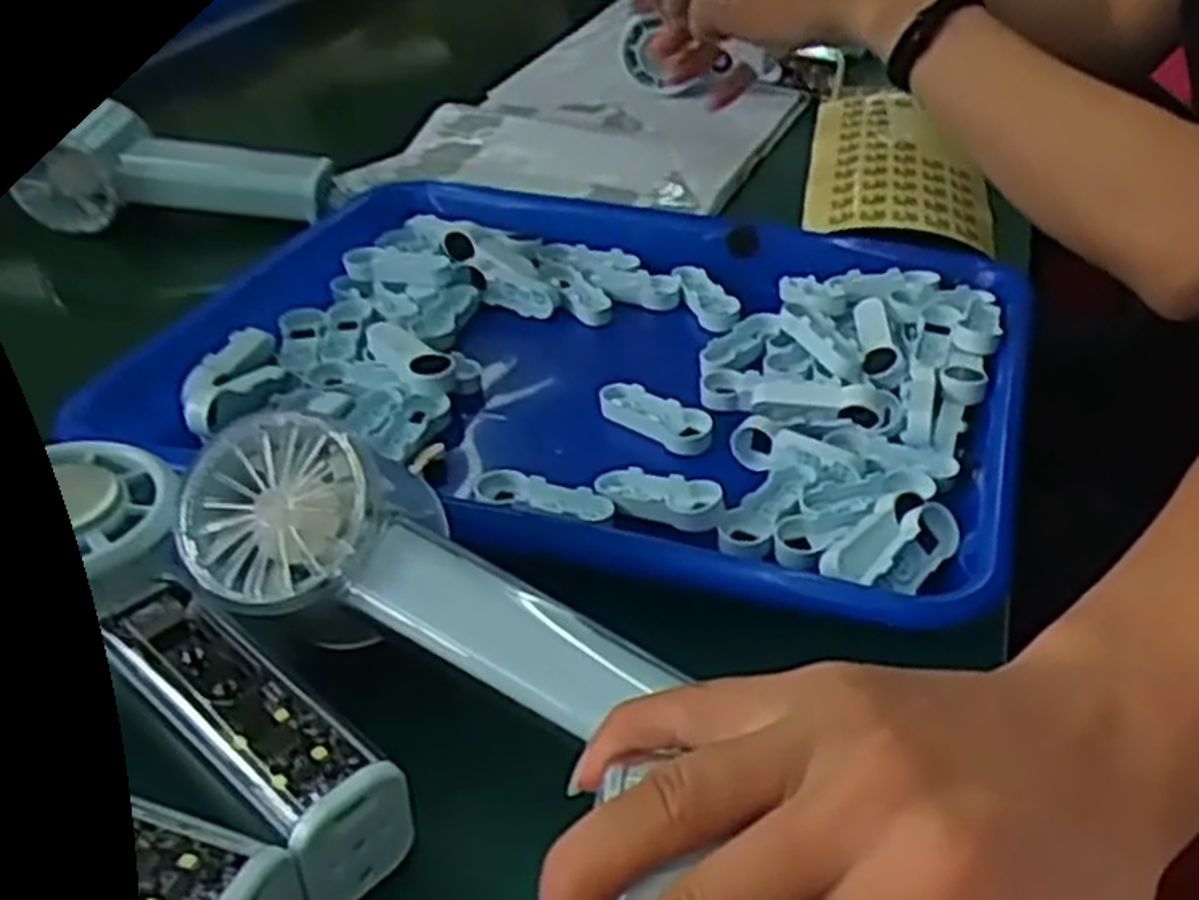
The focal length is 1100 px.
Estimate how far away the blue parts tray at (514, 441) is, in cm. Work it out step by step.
Endpoints: (55, 416), (1009, 575)
True size ≈ 39.0 cm
Size in pixels = √((1009 - 55)² + (575 - 416)²) = 967 px
Depth = focal length × true size / size in pixels = 1100 × 39.0 / 967 = 44.4 cm
